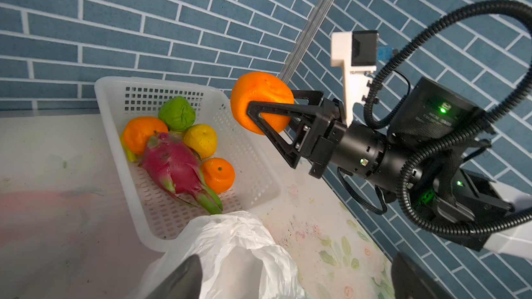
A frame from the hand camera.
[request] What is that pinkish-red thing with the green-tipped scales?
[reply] It is a dragon fruit.
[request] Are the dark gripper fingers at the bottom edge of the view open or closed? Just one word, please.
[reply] Open
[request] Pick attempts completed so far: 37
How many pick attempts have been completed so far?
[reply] 37 pick attempts
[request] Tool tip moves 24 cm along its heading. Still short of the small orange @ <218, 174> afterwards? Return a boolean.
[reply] True
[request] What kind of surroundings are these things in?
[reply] They are on a pale countertop in front of blue-grey tiled walls.
